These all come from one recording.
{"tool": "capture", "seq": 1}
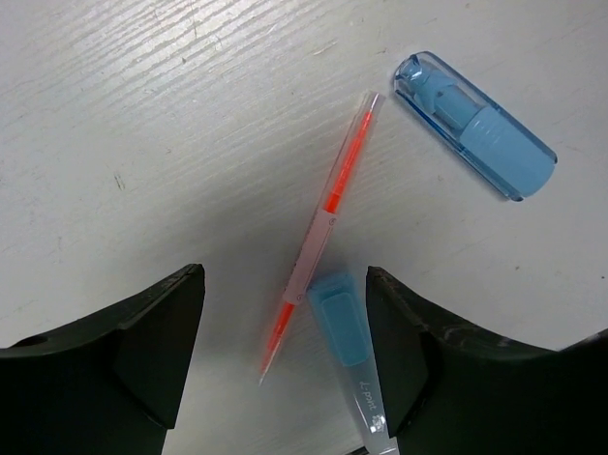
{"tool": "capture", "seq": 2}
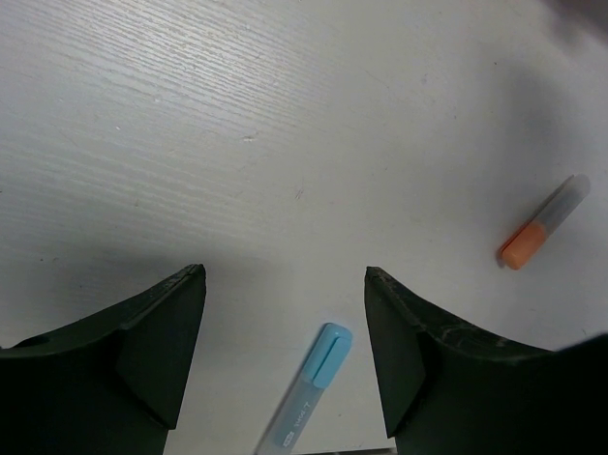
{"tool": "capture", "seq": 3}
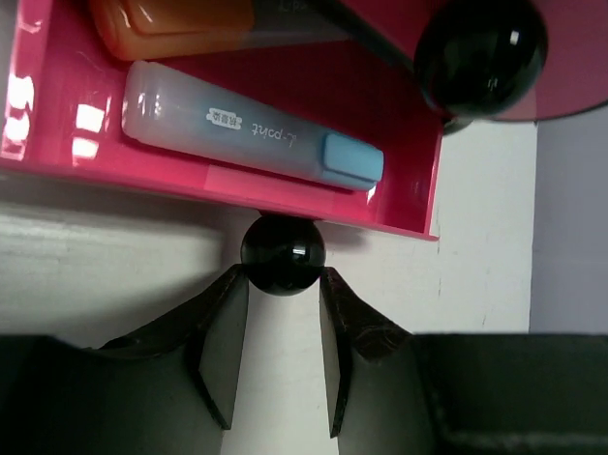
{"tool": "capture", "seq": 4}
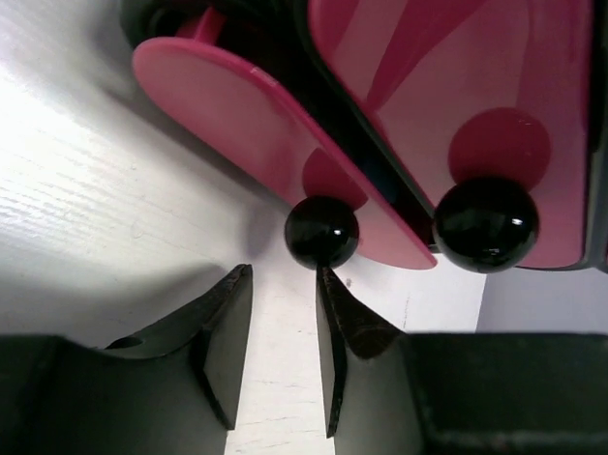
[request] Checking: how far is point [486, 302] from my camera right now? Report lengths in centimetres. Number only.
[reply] 59.4
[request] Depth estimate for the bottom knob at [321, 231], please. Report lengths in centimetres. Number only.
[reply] 13.9
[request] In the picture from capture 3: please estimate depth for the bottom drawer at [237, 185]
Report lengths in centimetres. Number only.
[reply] 15.3
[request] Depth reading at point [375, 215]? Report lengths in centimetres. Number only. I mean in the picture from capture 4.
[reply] 15.0
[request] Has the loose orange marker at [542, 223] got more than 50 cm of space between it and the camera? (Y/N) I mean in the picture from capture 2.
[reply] N
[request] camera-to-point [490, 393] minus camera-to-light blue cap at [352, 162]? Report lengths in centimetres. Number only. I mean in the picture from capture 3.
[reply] -13.8
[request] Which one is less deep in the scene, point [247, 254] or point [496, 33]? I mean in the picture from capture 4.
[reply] point [496, 33]
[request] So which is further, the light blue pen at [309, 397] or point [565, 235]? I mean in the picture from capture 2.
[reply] point [565, 235]
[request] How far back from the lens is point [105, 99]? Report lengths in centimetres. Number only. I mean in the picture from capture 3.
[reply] 11.8
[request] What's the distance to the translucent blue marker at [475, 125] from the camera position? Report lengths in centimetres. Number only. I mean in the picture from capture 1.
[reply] 16.0
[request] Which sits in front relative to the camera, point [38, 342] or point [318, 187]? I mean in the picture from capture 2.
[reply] point [38, 342]
